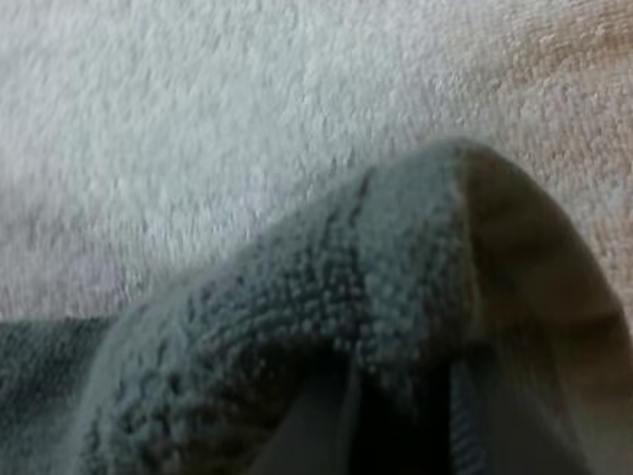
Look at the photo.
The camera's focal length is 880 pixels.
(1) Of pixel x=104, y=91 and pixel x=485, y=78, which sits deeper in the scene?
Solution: Pixel x=104, y=91.
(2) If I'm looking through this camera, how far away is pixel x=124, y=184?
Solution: Approx. 11.7in.
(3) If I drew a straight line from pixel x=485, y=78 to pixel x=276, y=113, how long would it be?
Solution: Approx. 2.6in.
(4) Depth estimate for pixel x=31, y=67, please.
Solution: Approx. 12.3in.
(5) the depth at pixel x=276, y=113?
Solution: Approx. 10.9in.
